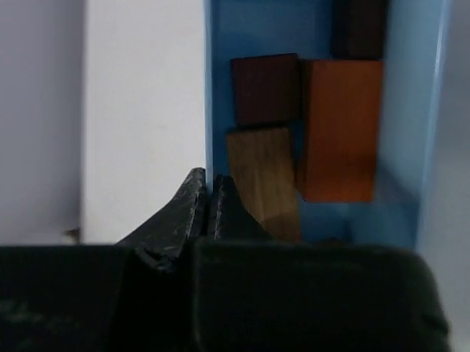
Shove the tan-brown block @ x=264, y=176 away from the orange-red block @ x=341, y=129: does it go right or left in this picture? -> left
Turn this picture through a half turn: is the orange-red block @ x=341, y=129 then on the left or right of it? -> left
